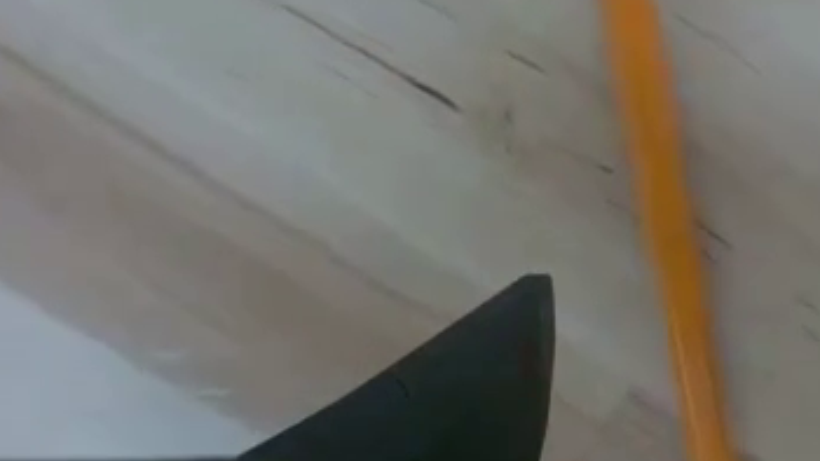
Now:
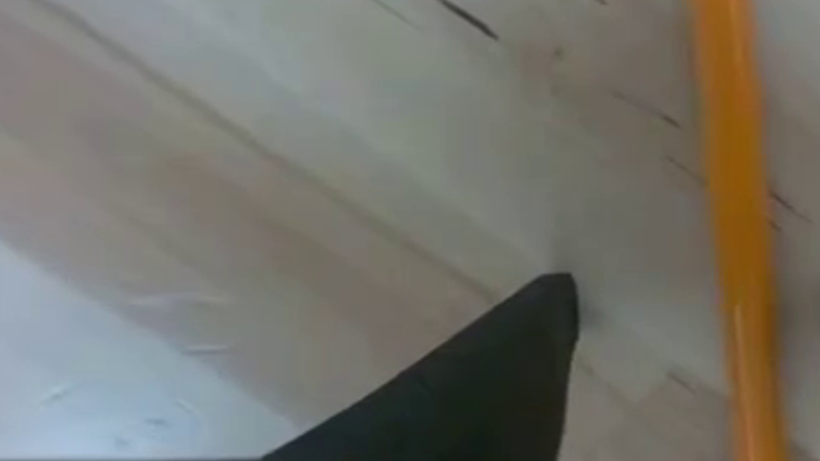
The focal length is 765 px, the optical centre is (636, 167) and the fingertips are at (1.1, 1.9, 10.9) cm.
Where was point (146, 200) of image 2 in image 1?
[164, 266]
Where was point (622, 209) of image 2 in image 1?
[573, 248]
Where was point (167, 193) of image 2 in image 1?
[182, 259]
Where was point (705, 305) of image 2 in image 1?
[652, 329]
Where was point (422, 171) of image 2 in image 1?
[402, 227]
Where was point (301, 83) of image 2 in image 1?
[294, 156]
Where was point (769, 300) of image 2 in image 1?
[708, 323]
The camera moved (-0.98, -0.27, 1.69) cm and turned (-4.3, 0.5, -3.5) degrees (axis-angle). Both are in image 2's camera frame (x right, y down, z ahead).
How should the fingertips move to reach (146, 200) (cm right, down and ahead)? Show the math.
In image 1: (164, 266)
Lens distortion: small, but the shift is too small to rely on once the turn is undone
Depth ≈ 10.7 cm
Right of the camera = (x - centre x) × depth / focal length = (146 - 636) × 10.7 / 765 = -6.9 cm
Down from the camera = (y - centre y) × depth / focal length = (200 - 167) × 10.7 / 765 = 0.5 cm
Offset = (right, down, depth) - fingertips = (-6.9, 0.5, 10.7) - (1.1, 1.9, 10.9) = (-8.0, -1.4, -0.2) cm
Is that point where the fingertips would close? no
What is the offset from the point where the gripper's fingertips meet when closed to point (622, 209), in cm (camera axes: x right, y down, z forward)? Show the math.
In image 1: (573, 248)
Lens distortion: small
Corrected for the turn = (573, 248) rotated by (4.3, -0.5, 3.5) degrees = (564, 186)
Parallax in x = 564 - 622 = -58 px
Pixels from centre = 564 - 636 = -72 px
Depth = (focal length × move right - pixels from centre × move ahead) / parallax = (765 × (-0.98) - (-72) × 1.69) / (-58) = (-749.7 - (-121.68)) / (-58) = -628.02 / (-58) = 10.8 cm
Right of the camera = (x - centre x) × depth / focal length = (622 - 636) × 10.8 / 765 = -0.2 cm
Down from the camera = (y - centre y) × depth / focal length = (209 - 167) × 10.8 / 765 = 0.6 cm
Offset = (right, down, depth) - fingertips = (-0.2, 0.6, 10.8) - (1.1, 1.9, 10.9) = (-1.3, -1.3, -0.1) cm
Is that point where the fingertips would close? maybe
